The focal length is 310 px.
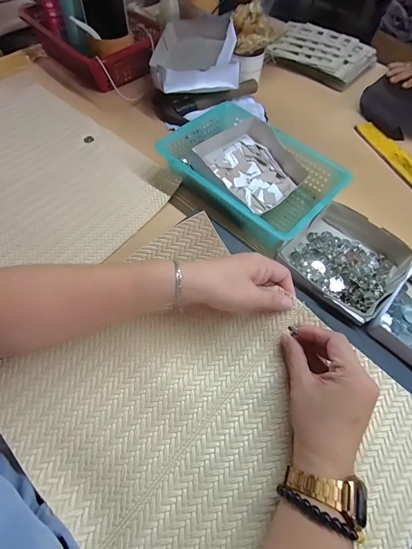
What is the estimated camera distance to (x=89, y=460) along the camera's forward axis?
11.38 inches

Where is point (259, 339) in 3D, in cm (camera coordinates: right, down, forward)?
(6.0, 7.3, 35.2)

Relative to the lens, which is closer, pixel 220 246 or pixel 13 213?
pixel 220 246

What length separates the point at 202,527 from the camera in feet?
0.880

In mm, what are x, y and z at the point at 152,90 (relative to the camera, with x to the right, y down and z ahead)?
(-103, -354, 601)

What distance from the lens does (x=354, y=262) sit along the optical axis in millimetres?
436

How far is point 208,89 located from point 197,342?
17.67 inches

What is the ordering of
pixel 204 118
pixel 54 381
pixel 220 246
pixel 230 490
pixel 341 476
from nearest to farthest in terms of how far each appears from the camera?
pixel 341 476, pixel 230 490, pixel 54 381, pixel 220 246, pixel 204 118

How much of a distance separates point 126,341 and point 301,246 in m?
0.271

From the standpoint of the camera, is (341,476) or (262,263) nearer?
(341,476)

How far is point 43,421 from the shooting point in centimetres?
30.3

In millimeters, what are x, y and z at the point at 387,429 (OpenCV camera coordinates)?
(183, 156, 314)

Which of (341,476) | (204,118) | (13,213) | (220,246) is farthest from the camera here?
(204,118)

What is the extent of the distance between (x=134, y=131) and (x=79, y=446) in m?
0.506

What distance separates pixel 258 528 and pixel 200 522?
5.0 cm

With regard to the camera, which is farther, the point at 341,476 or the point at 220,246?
the point at 220,246

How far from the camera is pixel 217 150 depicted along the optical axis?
1.629 ft

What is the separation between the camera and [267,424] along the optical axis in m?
0.312

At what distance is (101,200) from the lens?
476 mm

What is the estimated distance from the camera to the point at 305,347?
1.149 ft

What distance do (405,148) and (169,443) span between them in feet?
2.070

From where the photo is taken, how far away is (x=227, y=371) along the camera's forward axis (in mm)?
336

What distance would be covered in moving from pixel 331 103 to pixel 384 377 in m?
0.586
